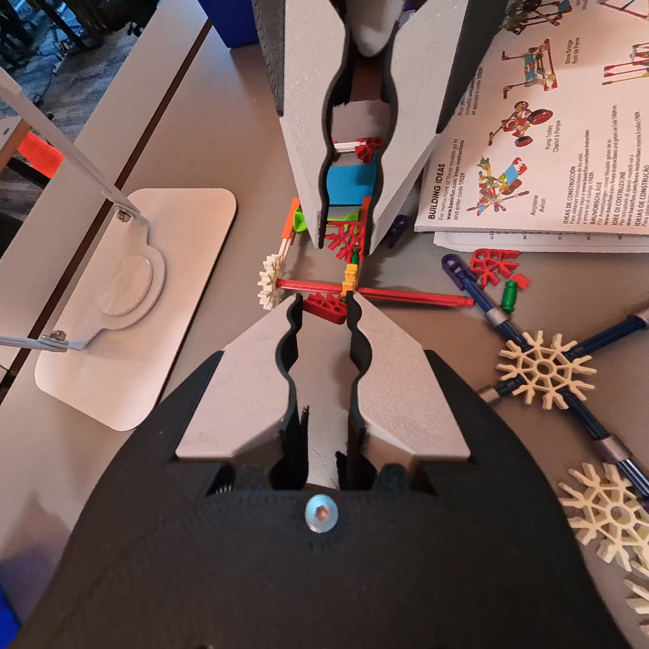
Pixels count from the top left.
Operator: From this vantage point, how far off is the blue panel at 345,184?
(A) 131 mm
(B) 211 mm
Robot: B
Operator: Depth of the yellow connector at 350,277 from the viewer?
(A) 163 mm
(B) 79 mm
Robot: A
Operator: Estimate how far from the lens the cream snowflake wheel at 546,370 is.
(A) 64 mm
(B) 29 mm
(C) 14 mm
(D) 138 mm
Robot: D
Operator: camera to the spot at pixel 211,152 distance pls
(A) 290 mm
(B) 169 mm
Robot: A
Operator: How much distance lies between the spot at pixel 199,45 and the spot at pixel 145,57, point to point?
(A) 190 mm
(B) 120 mm
Robot: B
Operator: So which is further, the long red rod at 404,296 or the red connector at 325,307?
(A) the long red rod
(B) the red connector
Robot: A
Operator: I need to know if the instruction booklet at 544,158 is closer than 400 mm to the camera.
(A) Yes
(B) No
Robot: A
